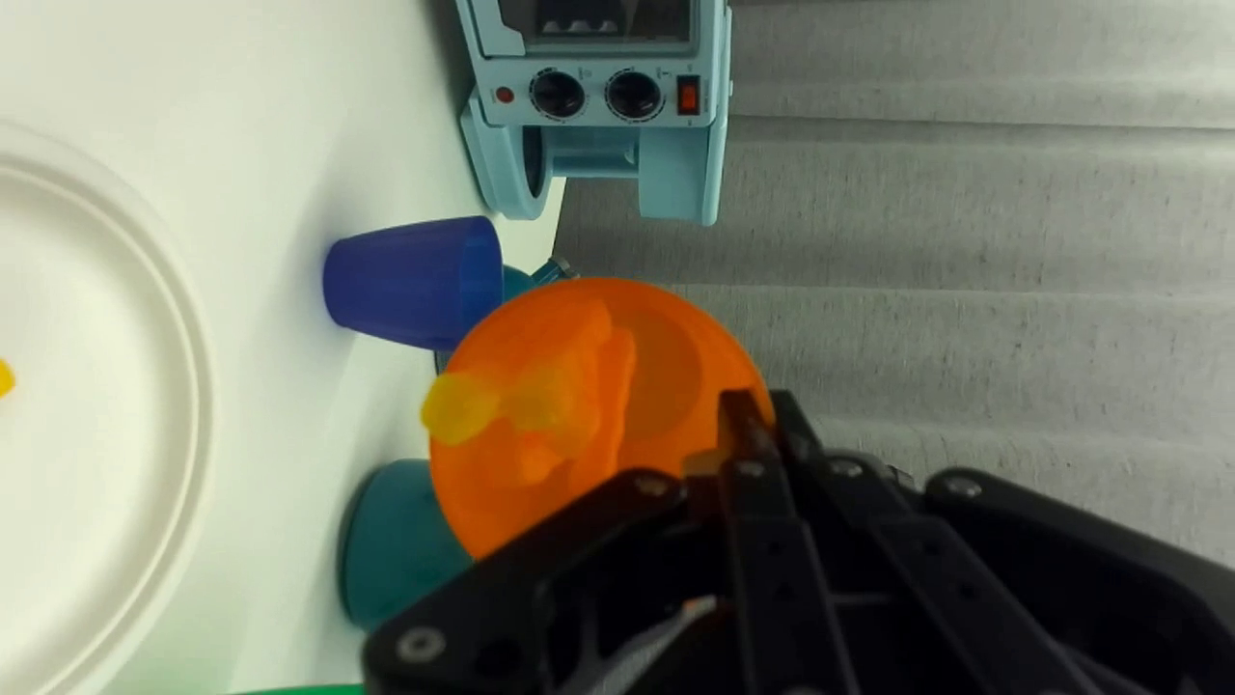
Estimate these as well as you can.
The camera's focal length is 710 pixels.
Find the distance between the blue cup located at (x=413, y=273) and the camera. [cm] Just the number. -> 36.0
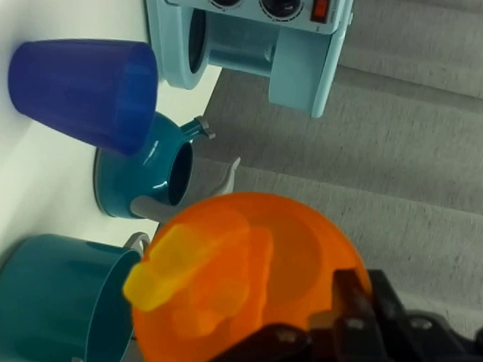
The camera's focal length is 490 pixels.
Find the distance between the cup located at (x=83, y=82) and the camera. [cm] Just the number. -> 30.8
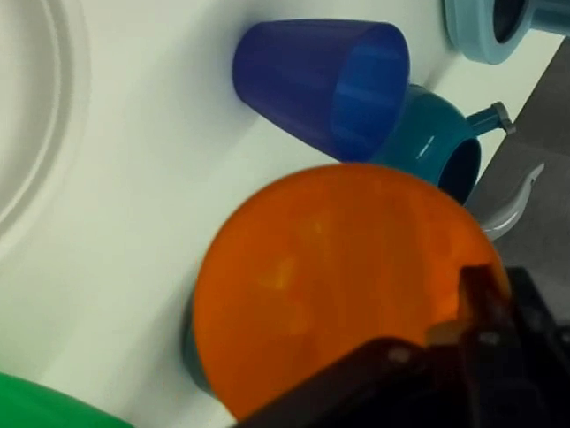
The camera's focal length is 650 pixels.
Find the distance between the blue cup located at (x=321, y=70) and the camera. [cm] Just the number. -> 32.5
